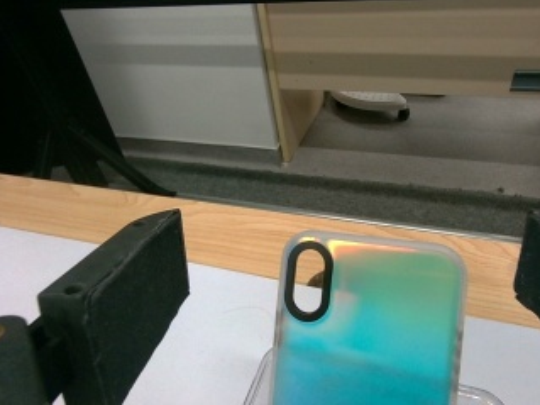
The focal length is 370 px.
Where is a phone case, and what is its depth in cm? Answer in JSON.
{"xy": [366, 349], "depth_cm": 14.3}
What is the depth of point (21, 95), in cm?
123.7
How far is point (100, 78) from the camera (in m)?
1.515
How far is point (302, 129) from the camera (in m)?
1.677
